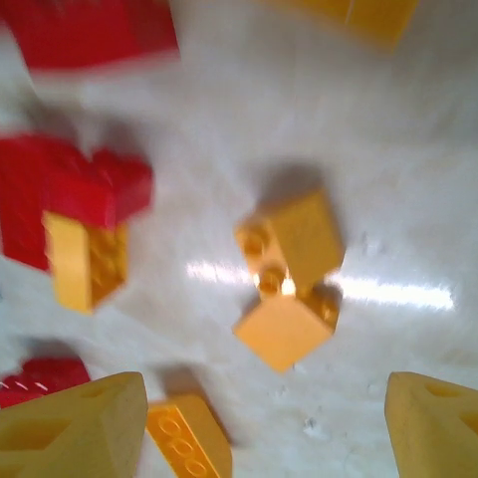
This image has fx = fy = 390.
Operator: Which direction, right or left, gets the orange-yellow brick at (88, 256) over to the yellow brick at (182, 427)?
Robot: right
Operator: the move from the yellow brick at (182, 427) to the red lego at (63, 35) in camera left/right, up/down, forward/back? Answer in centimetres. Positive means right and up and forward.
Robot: (-2.4, +17.4, -8.2)
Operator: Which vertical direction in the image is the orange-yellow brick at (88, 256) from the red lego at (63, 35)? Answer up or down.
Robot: down
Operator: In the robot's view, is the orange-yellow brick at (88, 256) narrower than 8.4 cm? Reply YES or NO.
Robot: YES.
